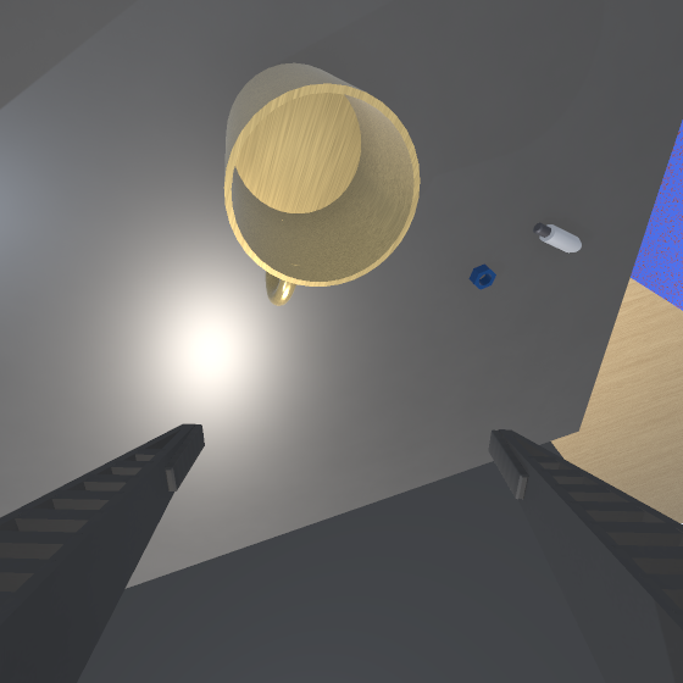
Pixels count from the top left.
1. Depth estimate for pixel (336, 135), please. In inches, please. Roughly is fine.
10 in
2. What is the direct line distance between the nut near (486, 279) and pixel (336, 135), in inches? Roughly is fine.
8 in
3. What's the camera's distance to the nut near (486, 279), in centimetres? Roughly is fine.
35 cm
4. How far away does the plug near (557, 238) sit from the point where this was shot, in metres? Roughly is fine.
0.33 m
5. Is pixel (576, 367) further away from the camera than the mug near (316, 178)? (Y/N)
Y
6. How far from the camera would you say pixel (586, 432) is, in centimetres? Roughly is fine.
206 cm
